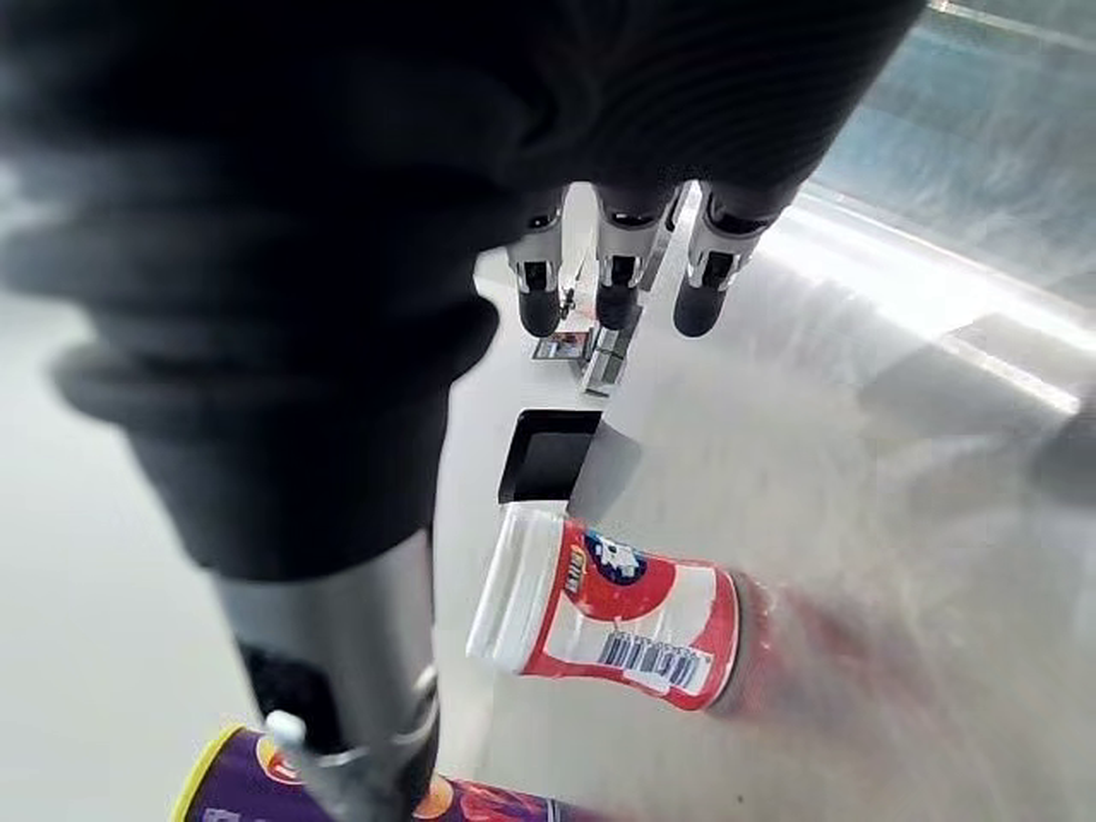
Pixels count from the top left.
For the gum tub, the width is 5.5 cm.
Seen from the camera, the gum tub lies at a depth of 20.6 cm.
